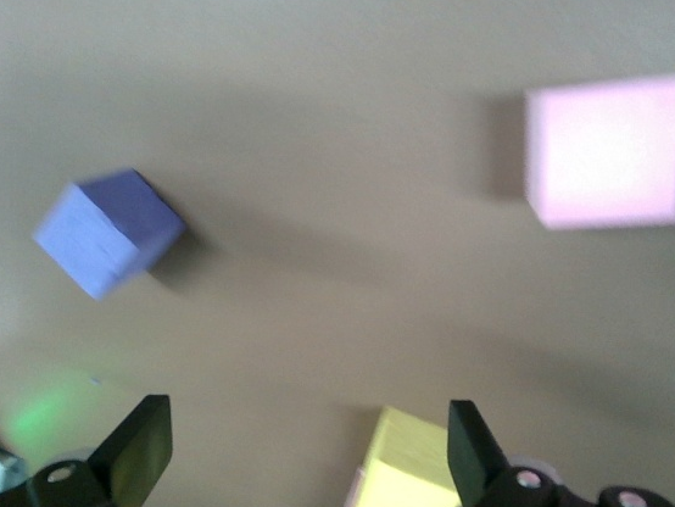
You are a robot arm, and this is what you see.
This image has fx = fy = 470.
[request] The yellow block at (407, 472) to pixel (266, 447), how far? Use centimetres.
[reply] ~15.1 centimetres
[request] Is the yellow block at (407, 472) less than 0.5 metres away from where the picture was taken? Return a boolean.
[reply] true
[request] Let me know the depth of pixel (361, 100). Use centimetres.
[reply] ~29.1 centimetres
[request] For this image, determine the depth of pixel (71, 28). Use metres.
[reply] ~0.324 metres
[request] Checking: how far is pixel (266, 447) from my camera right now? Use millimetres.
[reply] ~411 millimetres
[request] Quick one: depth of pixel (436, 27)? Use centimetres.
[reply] ~26.7 centimetres
